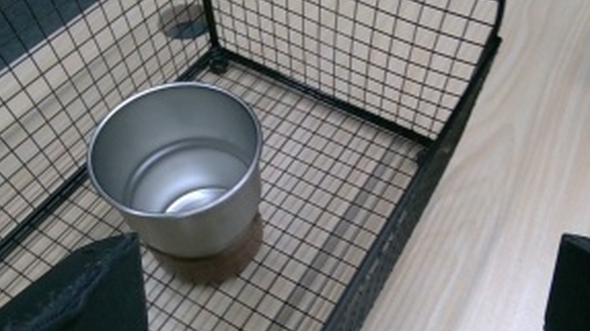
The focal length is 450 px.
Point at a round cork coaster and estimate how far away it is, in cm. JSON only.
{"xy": [225, 266], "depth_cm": 24.6}
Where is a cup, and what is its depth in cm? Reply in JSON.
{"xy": [179, 165], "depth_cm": 25.7}
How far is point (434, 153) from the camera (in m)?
0.187
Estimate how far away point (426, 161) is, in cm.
18.4
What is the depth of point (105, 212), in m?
0.289
